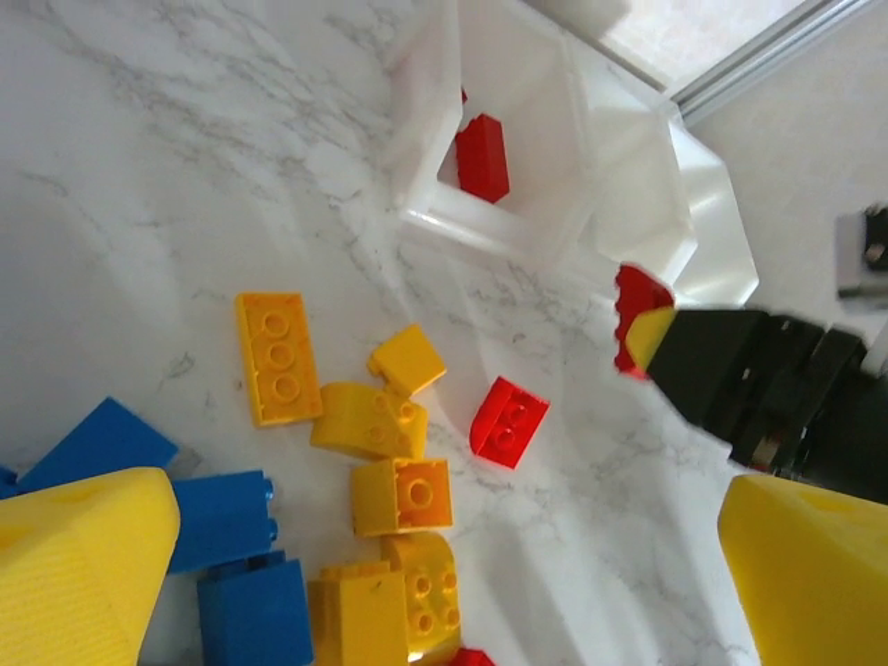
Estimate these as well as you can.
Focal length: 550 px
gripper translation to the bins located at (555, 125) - right: 3 inches, up: 0 inches and forward: 14 inches
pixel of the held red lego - (638, 297)
